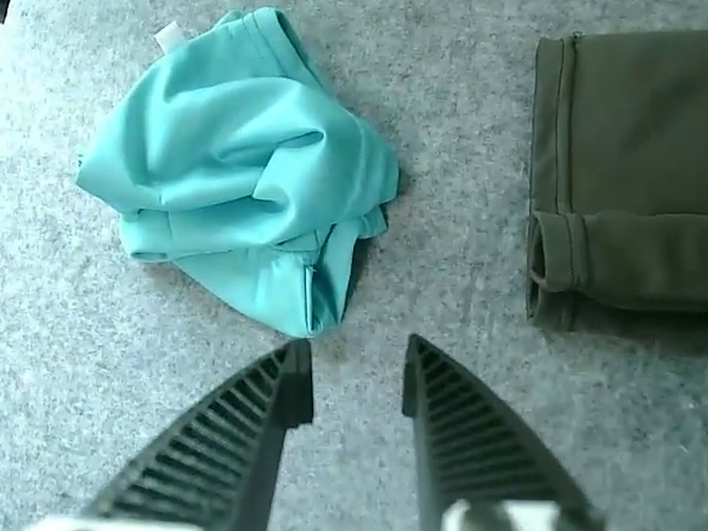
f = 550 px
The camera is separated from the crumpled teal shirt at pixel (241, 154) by 28.4 centimeters.
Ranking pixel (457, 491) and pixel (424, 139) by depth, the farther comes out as pixel (424, 139).
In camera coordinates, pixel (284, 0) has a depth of 34.8 centimeters.
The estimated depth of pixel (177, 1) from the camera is 36.9 centimeters.
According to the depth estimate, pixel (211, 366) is 31.9 centimeters from the camera.
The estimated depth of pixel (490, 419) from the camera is 10.4 centimeters.
